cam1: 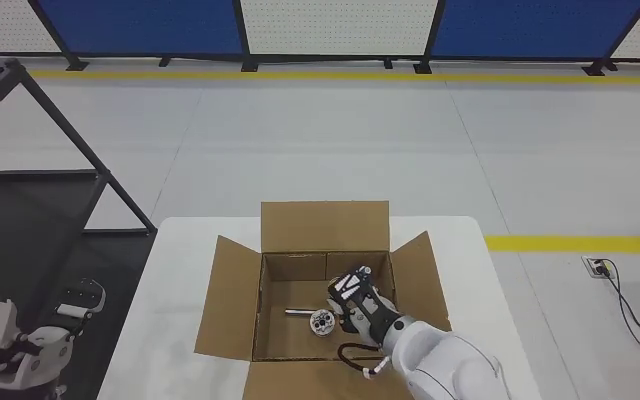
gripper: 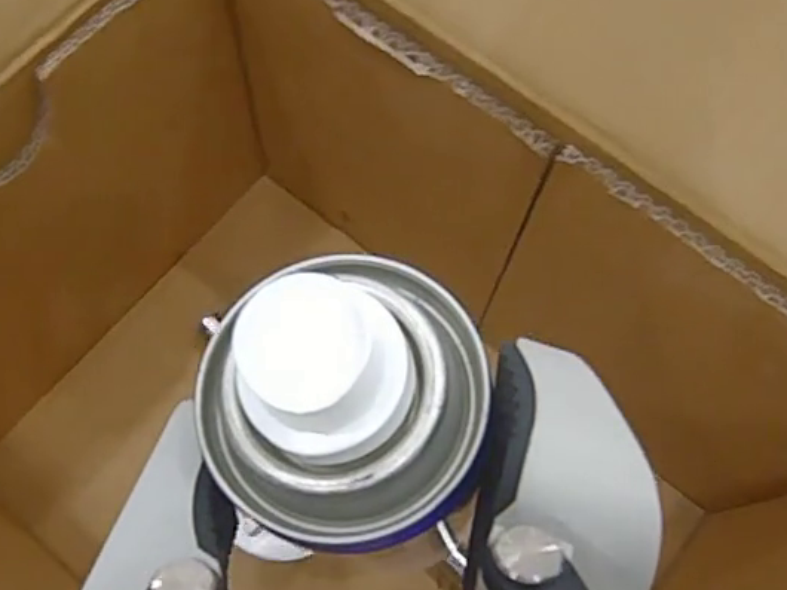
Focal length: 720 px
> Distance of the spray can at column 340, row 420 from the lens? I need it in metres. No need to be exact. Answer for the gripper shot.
Roughly 0.09 metres
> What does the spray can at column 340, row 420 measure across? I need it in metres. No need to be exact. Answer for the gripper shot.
Roughly 0.04 metres
